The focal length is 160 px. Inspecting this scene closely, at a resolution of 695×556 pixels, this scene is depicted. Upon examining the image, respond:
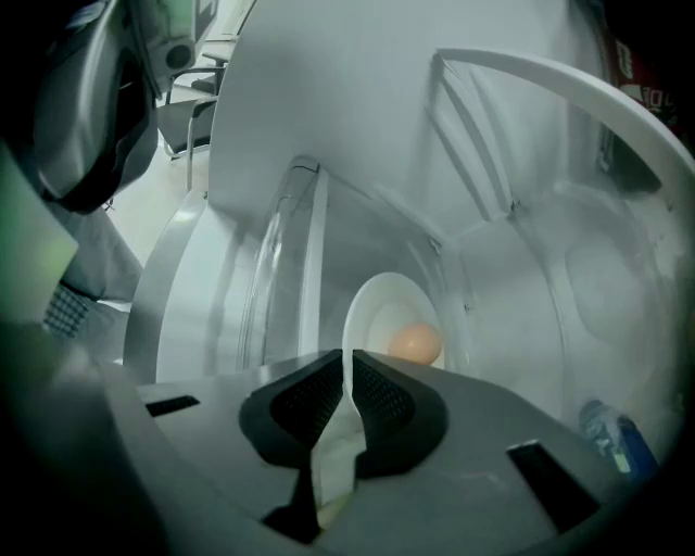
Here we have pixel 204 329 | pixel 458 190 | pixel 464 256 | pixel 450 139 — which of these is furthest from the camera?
pixel 464 256

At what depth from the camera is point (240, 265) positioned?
212 millimetres

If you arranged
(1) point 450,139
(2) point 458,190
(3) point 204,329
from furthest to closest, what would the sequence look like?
(2) point 458,190, (3) point 204,329, (1) point 450,139

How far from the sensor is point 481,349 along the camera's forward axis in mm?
214

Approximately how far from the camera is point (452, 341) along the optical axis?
0.247 meters

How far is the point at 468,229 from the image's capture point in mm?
265

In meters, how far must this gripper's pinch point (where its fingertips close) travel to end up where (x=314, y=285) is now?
0.052

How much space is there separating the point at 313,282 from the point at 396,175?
170 mm

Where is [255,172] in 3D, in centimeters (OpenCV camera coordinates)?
(-11.6, -12.8, 16.7)

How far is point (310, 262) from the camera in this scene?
0.410ft

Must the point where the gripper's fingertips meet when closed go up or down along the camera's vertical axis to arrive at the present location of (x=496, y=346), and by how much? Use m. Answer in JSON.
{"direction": "down", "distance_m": 0.061}

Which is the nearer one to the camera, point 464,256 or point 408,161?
point 408,161

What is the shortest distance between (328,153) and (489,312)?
0.329 metres

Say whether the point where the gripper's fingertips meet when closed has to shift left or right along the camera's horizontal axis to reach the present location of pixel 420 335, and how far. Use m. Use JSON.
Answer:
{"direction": "right", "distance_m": 0.070}

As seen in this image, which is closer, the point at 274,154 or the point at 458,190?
the point at 274,154

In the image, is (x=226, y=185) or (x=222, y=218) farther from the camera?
(x=222, y=218)

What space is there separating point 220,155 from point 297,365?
0.233m

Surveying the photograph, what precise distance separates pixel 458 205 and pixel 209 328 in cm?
39.4

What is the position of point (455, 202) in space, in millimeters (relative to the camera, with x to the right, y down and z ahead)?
(163, -112, 215)

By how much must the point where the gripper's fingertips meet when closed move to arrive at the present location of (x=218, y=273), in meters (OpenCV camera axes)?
(-0.172, -0.056, 0.084)

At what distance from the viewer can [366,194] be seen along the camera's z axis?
0.698ft

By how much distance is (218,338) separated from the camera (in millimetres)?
166

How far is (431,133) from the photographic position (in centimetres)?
13.0

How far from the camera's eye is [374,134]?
13.8cm

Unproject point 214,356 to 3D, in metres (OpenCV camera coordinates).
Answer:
(-0.165, 0.100, 0.155)

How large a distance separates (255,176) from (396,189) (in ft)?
0.610

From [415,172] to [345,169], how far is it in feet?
0.285
